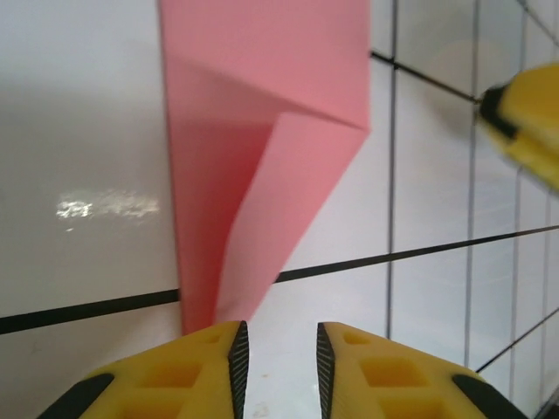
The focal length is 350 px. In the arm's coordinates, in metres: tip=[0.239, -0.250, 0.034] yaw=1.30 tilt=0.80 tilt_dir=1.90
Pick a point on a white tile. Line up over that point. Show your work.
White tile: at (433, 118)
Where the gripper would land: (222, 308)
Offset right in the image ≈ 0.143 m
Offset up in the image ≈ 0.085 m
Image right, in the arm's axes = (cos(yaw), sin(yaw)) = (cos(1.30), sin(1.30)) = (0.267, 0.964)
Image up, in the arm's axes = (-sin(yaw), cos(yaw)) = (-0.964, 0.267)
Move = offset right × image right + offset up × image up = 0.143 × (0.267, 0.964) + 0.085 × (-0.964, 0.267) = (-0.044, 0.161) m
Goal = tip + move = (0.239, -0.250) + (-0.044, 0.161) = (0.195, -0.089) m
Distance to move = √((-0.044)² + 0.161²) = 0.167 m
Lined up before moving (within 0.02 m)? 0.167 ≥ 0.02, so no
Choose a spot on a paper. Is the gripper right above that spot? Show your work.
Paper: at (266, 78)
Where the gripper would land: (222, 308)
Offset right in the image ≈ 0.019 m
Offset up in the image ≈ 0.082 m
Image right, in the arm's axes = (cos(yaw), sin(yaw)) = (cos(1.30), sin(1.30)) = (0.267, 0.964)
Image up, in the arm's axes = (-sin(yaw), cos(yaw)) = (-0.964, 0.267)
Move = offset right × image right + offset up × image up = 0.019 × (0.267, 0.964) + 0.082 × (-0.964, 0.267) = (-0.074, 0.040) m
Goal = tip + move = (0.239, -0.250) + (-0.074, 0.040) = (0.165, -0.210) m
Distance to move = √((-0.074)² + 0.040²) = 0.084 m
Lined up (within 0.02 m)? 0.084 ≥ 0.02, so no
